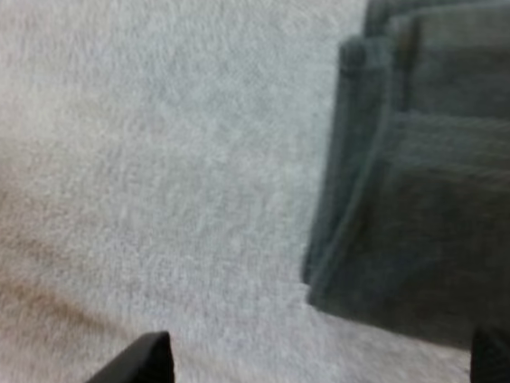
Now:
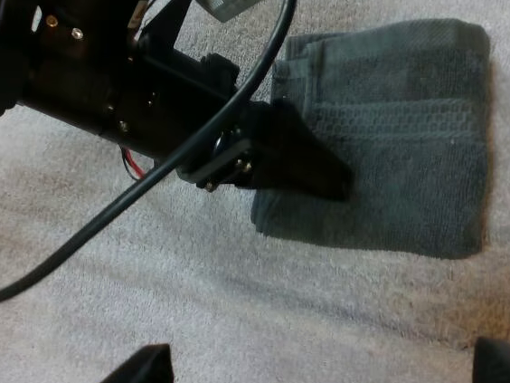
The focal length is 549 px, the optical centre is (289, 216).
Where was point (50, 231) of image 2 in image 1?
[40, 272]
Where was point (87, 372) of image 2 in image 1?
out of view
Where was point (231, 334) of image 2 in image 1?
out of view
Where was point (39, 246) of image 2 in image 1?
[28, 291]
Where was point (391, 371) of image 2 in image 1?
out of view
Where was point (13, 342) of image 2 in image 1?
out of view
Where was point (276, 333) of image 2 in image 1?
out of view
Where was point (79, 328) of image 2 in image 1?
out of view
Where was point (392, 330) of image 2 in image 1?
out of view
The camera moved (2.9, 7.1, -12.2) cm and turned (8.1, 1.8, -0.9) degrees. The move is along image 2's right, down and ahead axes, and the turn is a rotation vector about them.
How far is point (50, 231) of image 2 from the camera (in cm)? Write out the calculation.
In image 1: (40, 272)
Lens distortion: small
With the camera's turn undone = (40, 272) rotated by (-8.1, -1.8, 0.9) degrees = (11, 349)
Disparity in y = 349 - 231 = 118 px
Pixels from centre = 349 - 216 = 133 px
Depth = (focal length · move down - pixels from centre · move ahead) / disparity = (549 · 7.1 - 133 · (-12.2)) / 118 = (3897.9 - (-1622.6)) / 118 = 5520.5 / 118 = 46.8 cm
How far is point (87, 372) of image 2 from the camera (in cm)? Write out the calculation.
In image 1: out of view, so can't triangulate
Estimated depth ≈ 43.6 cm
